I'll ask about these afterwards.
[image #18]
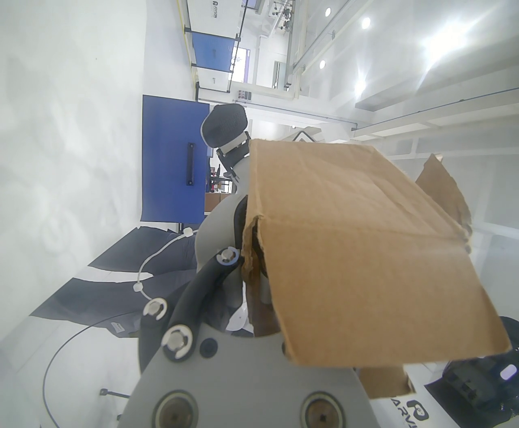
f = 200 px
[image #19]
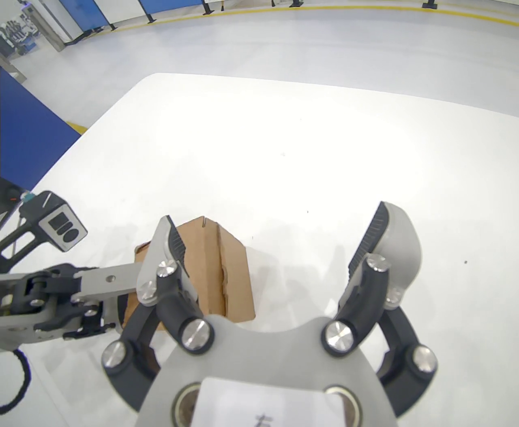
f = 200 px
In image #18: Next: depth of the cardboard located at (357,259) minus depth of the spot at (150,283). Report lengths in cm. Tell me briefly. I'd say -63 cm.
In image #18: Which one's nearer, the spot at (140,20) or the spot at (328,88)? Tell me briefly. The spot at (140,20) sits closer.
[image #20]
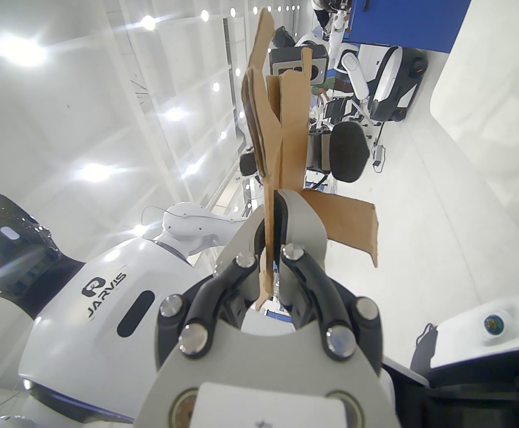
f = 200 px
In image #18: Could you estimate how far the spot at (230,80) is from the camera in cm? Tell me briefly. Roughly 528 cm from the viewpoint.
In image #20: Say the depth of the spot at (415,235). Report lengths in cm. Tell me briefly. Maybe 156 cm.
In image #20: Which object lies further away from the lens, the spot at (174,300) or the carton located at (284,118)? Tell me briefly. The more distant is the carton located at (284,118).
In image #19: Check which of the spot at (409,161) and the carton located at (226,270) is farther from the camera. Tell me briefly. The spot at (409,161) is more distant.
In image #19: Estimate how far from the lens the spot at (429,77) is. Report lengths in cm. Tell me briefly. The depth is 130 cm.
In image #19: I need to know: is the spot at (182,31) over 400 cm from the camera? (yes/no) no
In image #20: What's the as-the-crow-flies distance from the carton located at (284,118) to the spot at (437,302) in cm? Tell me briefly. I get 162 cm.
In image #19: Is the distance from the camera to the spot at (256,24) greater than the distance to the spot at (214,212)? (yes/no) yes
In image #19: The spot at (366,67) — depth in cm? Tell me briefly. 147 cm or so.
